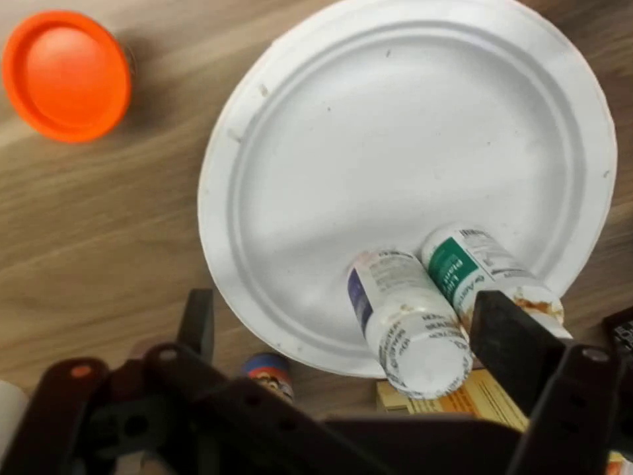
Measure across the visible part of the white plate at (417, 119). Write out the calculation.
True span ≈ 21.2 cm
Opposite edges: (206, 260), (596, 81)
Apparent span = √((596 − 206)² + (260 − 81)²) = 429 px
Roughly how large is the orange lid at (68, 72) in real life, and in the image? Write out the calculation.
True span ≈ 5.1 cm
Opposite edges: (23, 118), (109, 33)
Apparent span = √((109 − 23)² + (118 − 33)²) = 121 px
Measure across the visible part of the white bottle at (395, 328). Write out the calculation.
True span ≈ 4.4 cm
Opposite edges: (368, 344), (445, 300)
Apparent span = √((445 − 368)² + (344 − 300)²) = 89 px
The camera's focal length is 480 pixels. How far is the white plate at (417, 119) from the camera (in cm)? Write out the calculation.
Distance from the camera = focal length × true span ÷ apparent span = 480 × 21.2 ÷ 429 = 23.7 cm
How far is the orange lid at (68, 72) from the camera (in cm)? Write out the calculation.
Distance from the camera = focal length × true span ÷ apparent span = 480 × 5.1 ÷ 121 = 20.2 cm
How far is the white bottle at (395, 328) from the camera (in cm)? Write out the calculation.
Distance from the camera = focal length × true span ÷ apparent span = 480 × 4.4 ÷ 89 = 23.7 cm
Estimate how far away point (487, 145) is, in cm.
26.3
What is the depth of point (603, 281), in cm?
29.9
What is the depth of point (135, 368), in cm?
11.6
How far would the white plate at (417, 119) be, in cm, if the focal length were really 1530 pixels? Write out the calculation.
Distance from the camera = focal length × true span ÷ apparent span = 1530 × 21.2 ÷ 429 = 75.6 cm
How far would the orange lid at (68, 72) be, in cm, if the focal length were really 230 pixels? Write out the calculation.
Distance from the camera = focal length × true span ÷ apparent span = 230 × 5.1 ÷ 121 = 9.7 cm
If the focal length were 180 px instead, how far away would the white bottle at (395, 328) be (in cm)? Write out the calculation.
Distance from the camera = focal length × true span ÷ apparent span = 180 × 4.4 ÷ 89 = 8.9 cm
